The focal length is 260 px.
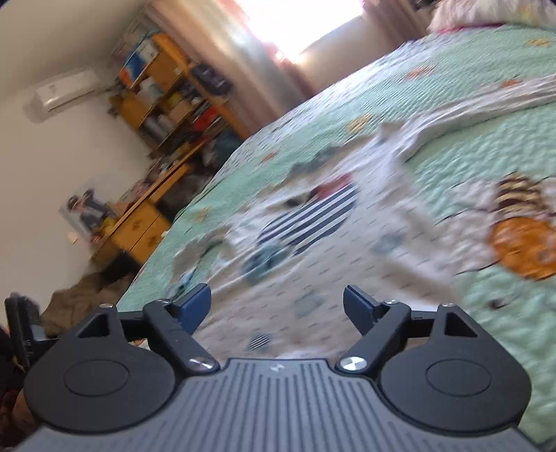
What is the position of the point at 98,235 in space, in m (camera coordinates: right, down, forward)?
(-1.422, 0.075, 1.704)

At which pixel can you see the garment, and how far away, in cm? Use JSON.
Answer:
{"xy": [312, 278], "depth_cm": 27.3}

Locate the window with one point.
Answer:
[299,20]

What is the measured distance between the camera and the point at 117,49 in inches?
82.15

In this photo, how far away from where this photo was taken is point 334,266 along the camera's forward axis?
264 mm

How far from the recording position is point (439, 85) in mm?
430

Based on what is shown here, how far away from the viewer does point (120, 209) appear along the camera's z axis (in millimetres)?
1899

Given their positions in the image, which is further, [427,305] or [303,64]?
[303,64]

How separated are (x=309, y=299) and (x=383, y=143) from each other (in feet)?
0.974

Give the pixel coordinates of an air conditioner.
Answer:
[66, 91]

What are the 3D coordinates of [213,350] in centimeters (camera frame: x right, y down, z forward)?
(-7.9, 15.2, 28.7)

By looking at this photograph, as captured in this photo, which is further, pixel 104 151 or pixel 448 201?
pixel 104 151

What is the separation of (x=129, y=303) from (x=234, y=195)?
500mm

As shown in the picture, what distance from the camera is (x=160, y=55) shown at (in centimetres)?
188.2

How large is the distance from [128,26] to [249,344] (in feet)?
10.994

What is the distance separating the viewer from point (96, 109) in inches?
80.94

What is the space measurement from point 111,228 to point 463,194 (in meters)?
2.102

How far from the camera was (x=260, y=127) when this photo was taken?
2407 millimetres

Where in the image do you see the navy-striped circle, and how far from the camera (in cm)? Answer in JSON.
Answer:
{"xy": [312, 218], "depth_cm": 36.7}

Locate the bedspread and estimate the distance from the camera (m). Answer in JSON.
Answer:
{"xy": [452, 156], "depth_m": 0.257}

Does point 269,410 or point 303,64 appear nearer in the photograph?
point 269,410

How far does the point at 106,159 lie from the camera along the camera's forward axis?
2018mm
